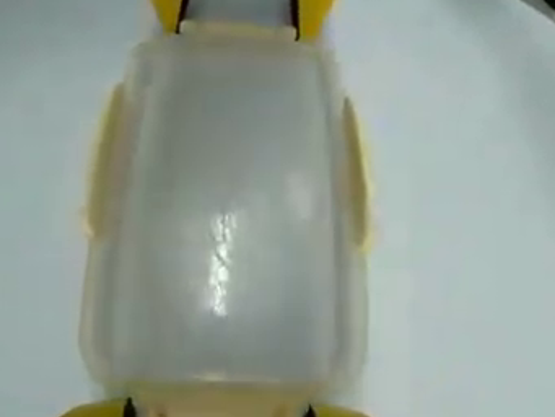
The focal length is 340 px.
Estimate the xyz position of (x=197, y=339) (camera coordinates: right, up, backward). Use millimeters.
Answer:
(-27, -46, -113)

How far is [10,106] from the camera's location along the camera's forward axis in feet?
0.476

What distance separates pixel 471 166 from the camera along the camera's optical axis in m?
0.177

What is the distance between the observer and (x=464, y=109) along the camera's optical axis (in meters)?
0.195

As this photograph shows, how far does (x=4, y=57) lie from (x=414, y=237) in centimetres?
26.4

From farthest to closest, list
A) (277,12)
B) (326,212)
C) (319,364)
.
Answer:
(277,12)
(326,212)
(319,364)

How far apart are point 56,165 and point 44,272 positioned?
0.170ft

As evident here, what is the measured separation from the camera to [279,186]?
14.1 centimetres

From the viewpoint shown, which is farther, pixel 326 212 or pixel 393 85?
pixel 393 85

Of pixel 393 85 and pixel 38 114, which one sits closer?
pixel 38 114

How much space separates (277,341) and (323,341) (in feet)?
0.058

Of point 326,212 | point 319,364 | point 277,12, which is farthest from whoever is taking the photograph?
point 277,12

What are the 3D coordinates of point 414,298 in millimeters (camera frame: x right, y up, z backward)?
(62, -38, -142)

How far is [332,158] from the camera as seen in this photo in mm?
153

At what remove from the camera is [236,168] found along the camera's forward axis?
5.52 inches

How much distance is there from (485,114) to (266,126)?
0.519 ft

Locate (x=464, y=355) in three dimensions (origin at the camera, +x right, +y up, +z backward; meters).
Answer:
(0.093, -0.065, -0.137)

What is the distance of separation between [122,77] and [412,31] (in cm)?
19.9

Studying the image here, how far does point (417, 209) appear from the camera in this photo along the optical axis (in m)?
0.159

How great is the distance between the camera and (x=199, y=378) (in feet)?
0.353

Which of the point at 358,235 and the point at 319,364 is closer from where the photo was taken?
the point at 319,364

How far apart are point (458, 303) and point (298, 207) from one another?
90 millimetres

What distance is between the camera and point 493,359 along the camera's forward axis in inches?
5.46
